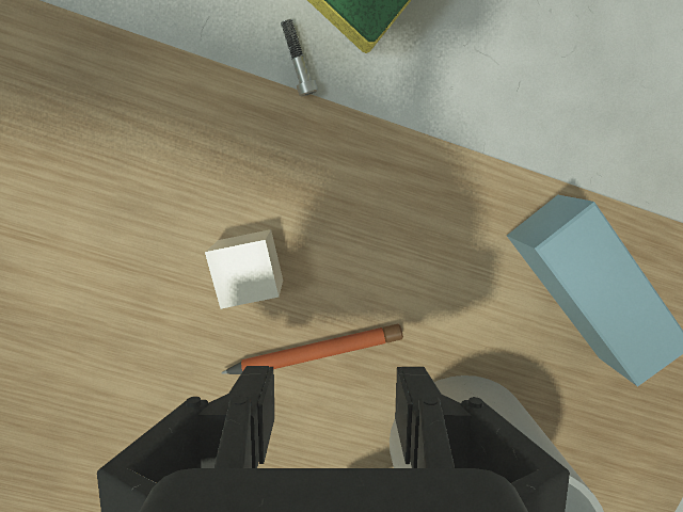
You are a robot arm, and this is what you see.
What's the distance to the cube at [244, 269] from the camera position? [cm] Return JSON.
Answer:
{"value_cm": 20.6}
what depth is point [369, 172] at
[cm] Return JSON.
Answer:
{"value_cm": 22.7}
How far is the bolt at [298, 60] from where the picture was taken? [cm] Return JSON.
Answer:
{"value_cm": 20.6}
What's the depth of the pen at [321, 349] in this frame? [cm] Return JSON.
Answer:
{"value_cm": 23.8}
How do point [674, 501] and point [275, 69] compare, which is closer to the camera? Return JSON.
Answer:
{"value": "point [275, 69]"}
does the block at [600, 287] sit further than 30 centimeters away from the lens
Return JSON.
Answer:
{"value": false}
